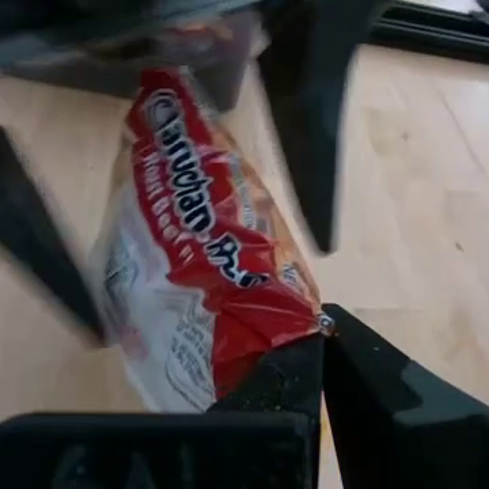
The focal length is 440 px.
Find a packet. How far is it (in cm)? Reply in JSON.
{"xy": [209, 290], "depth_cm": 10.1}
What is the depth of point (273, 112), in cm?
15.1
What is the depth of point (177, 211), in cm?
11.4
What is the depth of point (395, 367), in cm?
7.1
